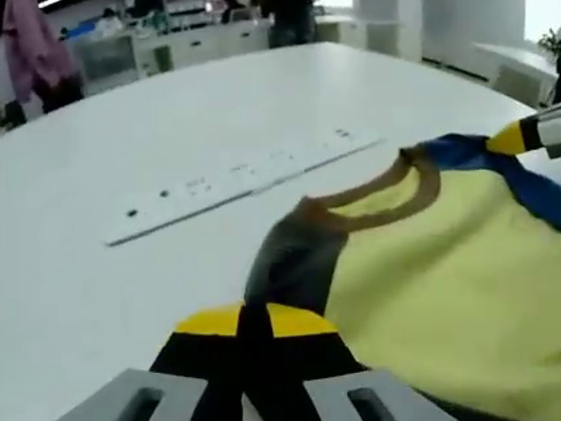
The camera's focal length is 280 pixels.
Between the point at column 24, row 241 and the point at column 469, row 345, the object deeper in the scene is the point at column 24, row 241.
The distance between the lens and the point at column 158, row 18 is 158 inches.
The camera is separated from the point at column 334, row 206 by 8 inches.
